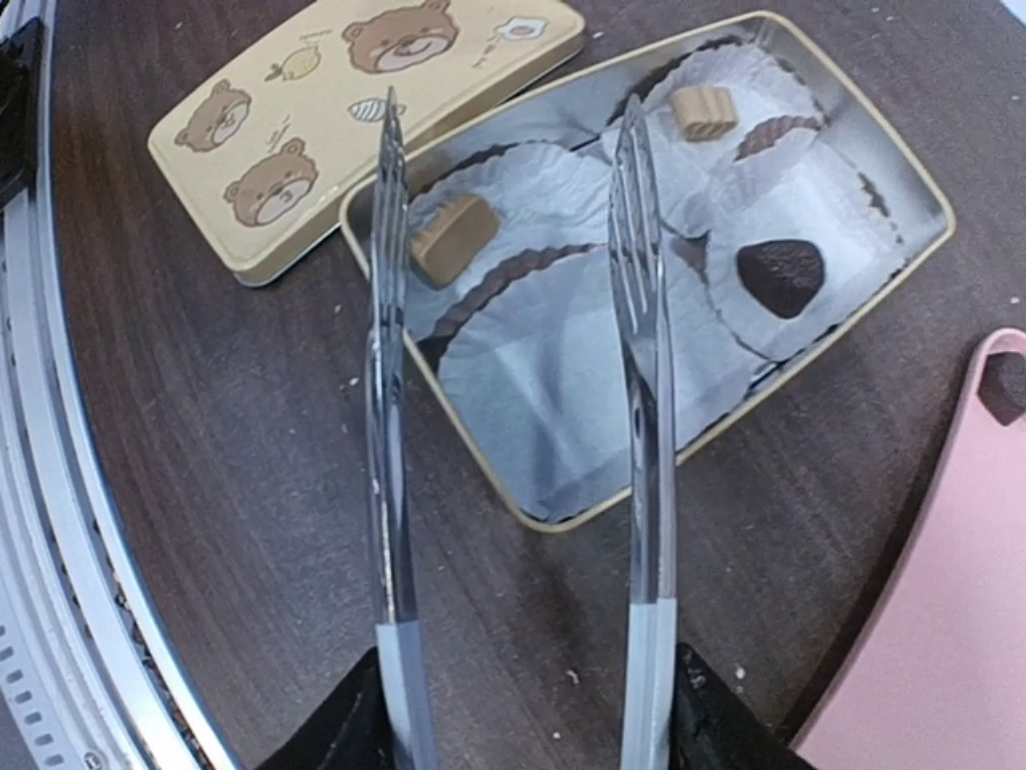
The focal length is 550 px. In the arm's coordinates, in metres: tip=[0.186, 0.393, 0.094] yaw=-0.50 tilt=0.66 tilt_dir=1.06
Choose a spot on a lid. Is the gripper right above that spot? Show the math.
Lid: at (268, 143)
Where the gripper would land: (527, 604)
Gap right in the picture ≈ -0.104 m
Gap up in the picture ≈ 0.178 m
Picture right, in the arm's axes = (cos(yaw), sin(yaw)) = (cos(-0.50), sin(-0.50)) = (0.878, -0.479)
Picture up, in the arm's axes = (-sin(yaw), cos(yaw)) = (0.479, 0.878)
Move = gap right · picture right + gap up · picture up = -0.104 · (0.878, -0.479) + 0.178 · (0.479, 0.878) = (-0.006, 0.206) m
New position = tip + move = (0.186, 0.393) + (-0.006, 0.206) = (0.180, 0.599) m
Length of the move = √((-0.006)² + 0.206²) = 0.206 m
Lined up (within 0.02 m)? 0.206 ≥ 0.02, so no
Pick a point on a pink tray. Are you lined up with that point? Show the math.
Pink tray: at (927, 697)
Where the gripper would land: (527, 604)
Gap right in the picture ≈ 0.168 m
Gap up in the picture ≈ -0.063 m
Picture right, in the arm's axes = (cos(yaw), sin(yaw)) = (cos(-0.50), sin(-0.50)) = (0.878, -0.479)
Picture up, in the arm's axes = (-sin(yaw), cos(yaw)) = (0.479, 0.878)
Move = gap right · picture right + gap up · picture up = 0.168 · (0.878, -0.479) + (-0.063) · (0.479, 0.878) = (0.117, -0.136) m
New position = tip + move = (0.186, 0.393) + (0.117, -0.136) = (0.303, 0.257) m
Length of the move = √(0.117² + (-0.136)²) = 0.179 m
Lined up (within 0.02 m)? 0.179 ≥ 0.02, so no
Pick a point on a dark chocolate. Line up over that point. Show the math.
Dark chocolate: at (781, 273)
Where the gripper would land: (527, 604)
Gap right in the picture ≈ 0.094 m
Gap up in the picture ≈ 0.110 m
Picture right, in the arm's axes = (cos(yaw), sin(yaw)) = (cos(-0.50), sin(-0.50)) = (0.878, -0.479)
Picture up, in the arm's axes = (-sin(yaw), cos(yaw)) = (0.479, 0.878)
Move = gap right · picture right + gap up · picture up = 0.094 · (0.878, -0.479) + 0.110 · (0.479, 0.878) = (0.135, 0.052) m
New position = tip + move = (0.186, 0.393) + (0.135, 0.052) = (0.321, 0.445) m
Length of the move = √(0.135² + 0.052²) = 0.145 m
Lined up before the move (within 0.02 m)? 0.145 ≥ 0.02, so no
